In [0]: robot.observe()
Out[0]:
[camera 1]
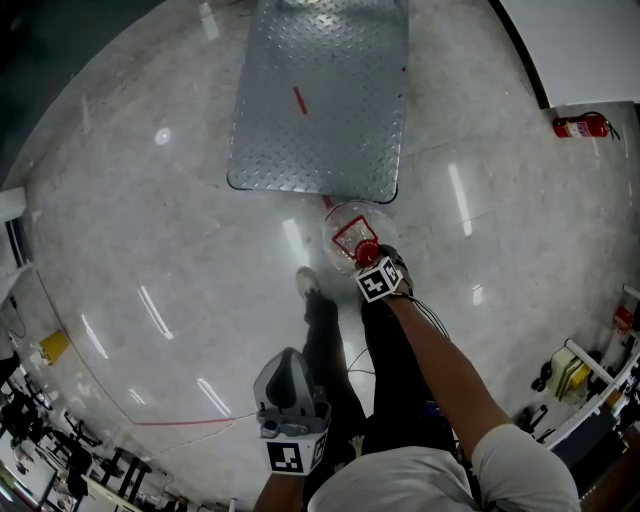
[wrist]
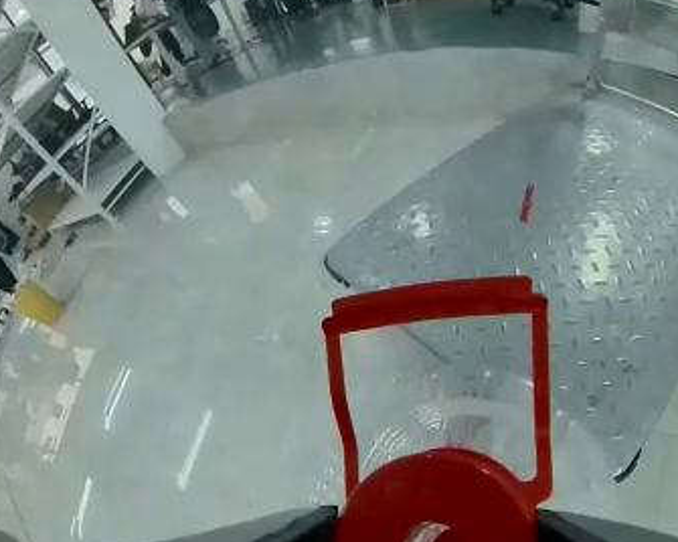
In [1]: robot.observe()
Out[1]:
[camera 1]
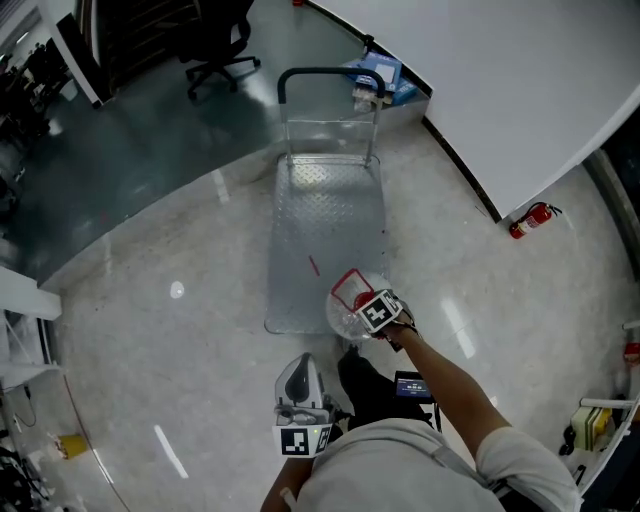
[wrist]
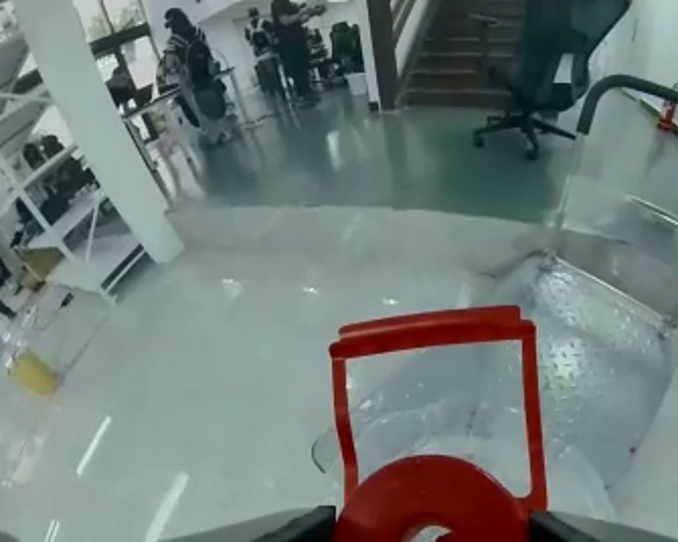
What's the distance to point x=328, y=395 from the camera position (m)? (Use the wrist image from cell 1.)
1.032 meters
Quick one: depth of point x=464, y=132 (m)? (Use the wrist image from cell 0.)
1.131 meters
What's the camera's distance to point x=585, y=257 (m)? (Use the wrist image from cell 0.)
0.417 meters
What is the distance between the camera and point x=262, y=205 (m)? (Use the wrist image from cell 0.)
1.299 meters
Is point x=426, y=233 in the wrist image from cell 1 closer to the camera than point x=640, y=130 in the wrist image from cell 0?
nope
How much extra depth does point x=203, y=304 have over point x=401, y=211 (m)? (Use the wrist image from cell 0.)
0.409 meters
